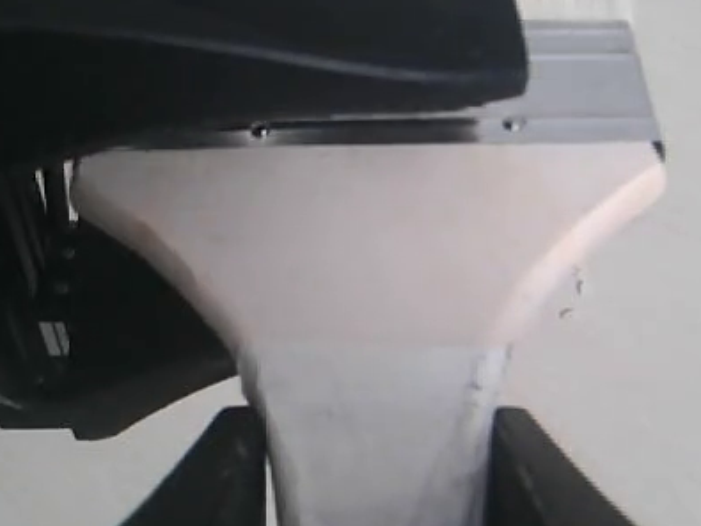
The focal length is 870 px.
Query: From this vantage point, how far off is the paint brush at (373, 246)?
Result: About 4.2 in.
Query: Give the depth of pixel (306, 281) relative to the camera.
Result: 4.2 in from the camera.
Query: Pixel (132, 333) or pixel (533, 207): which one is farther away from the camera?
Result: Pixel (132, 333) is further.
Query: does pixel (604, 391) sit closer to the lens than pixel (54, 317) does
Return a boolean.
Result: False
